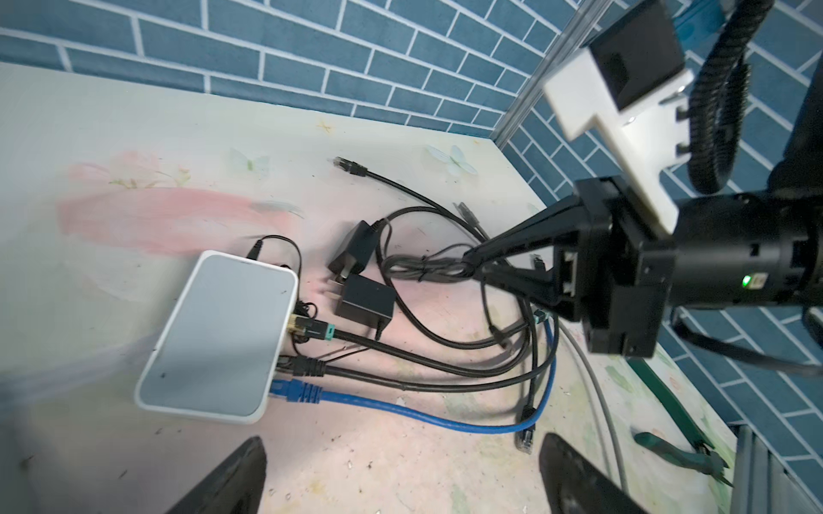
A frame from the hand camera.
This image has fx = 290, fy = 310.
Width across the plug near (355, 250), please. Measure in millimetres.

31 millimetres.

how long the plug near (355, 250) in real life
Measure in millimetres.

63 millimetres.

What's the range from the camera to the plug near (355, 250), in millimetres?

281 millimetres.

